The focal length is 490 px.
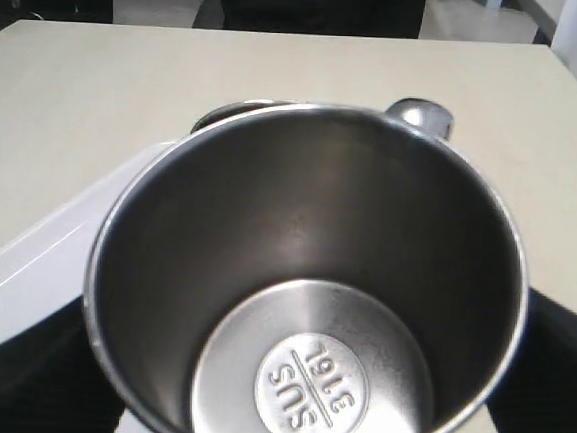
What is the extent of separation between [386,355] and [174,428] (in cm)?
3.6

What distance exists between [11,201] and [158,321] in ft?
0.93

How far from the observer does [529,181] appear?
0.39 meters

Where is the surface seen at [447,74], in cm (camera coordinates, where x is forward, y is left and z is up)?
(52.2, -17.0, 15.2)

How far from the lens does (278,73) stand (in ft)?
1.66

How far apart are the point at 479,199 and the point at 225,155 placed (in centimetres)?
5.9

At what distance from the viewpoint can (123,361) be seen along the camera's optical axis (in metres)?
0.09

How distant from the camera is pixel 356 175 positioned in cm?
12.7

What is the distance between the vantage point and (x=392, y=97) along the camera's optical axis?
1.567 ft

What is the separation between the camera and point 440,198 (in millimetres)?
114

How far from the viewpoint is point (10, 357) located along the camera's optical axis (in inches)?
3.01

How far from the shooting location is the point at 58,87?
0.47 metres

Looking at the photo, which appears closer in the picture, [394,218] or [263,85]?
[394,218]

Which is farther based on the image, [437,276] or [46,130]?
[46,130]

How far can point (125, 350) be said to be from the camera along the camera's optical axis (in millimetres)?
97

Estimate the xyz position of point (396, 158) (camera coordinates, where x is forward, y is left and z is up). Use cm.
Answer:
(11.9, -2.6, 1.4)

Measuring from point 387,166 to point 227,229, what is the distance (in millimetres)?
45

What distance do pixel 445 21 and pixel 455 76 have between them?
130.9 centimetres

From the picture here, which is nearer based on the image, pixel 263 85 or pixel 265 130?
pixel 265 130

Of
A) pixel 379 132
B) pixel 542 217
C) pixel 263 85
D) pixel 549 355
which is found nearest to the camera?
pixel 549 355

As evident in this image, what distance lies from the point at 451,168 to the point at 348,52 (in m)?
0.48

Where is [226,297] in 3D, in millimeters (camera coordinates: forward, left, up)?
(137, 17, -22)

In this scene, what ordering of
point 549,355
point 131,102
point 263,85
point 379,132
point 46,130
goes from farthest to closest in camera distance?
point 263,85 → point 131,102 → point 46,130 → point 379,132 → point 549,355
